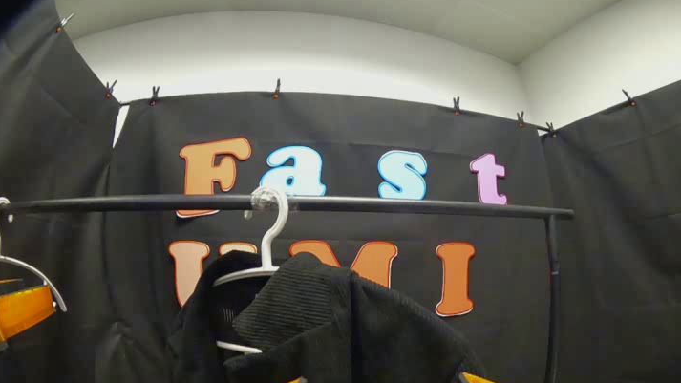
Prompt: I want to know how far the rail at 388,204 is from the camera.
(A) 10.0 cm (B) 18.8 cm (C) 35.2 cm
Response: C

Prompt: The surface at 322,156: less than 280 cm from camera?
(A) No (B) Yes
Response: B

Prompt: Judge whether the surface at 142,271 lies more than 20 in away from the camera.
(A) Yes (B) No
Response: A

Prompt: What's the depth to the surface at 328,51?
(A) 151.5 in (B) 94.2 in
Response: B

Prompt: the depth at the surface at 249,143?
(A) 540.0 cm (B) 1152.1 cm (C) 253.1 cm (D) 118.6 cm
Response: D

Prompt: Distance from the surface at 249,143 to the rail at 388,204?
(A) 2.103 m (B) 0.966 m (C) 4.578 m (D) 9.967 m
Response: B

